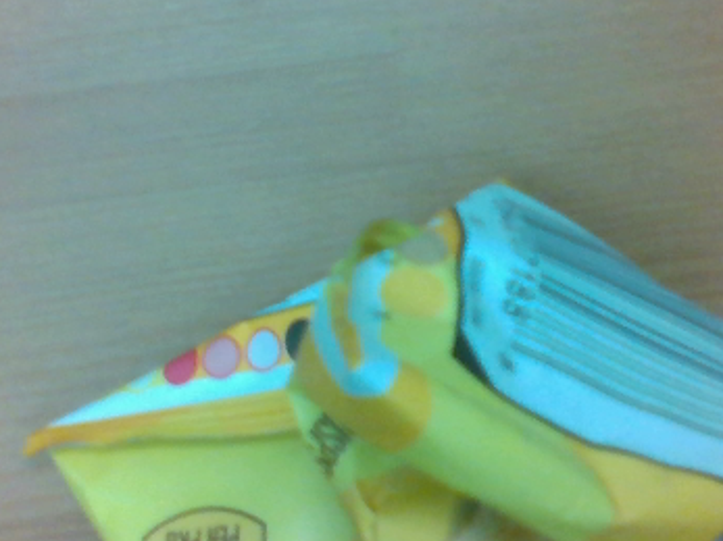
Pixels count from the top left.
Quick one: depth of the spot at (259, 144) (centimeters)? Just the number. 17.2
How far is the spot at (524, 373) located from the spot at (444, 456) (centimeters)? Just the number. 1.2
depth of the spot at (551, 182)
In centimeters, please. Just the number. 17.2
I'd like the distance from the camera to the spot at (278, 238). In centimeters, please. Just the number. 17.3
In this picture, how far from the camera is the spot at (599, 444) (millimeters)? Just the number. 121
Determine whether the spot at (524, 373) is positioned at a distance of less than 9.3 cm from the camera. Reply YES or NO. NO.
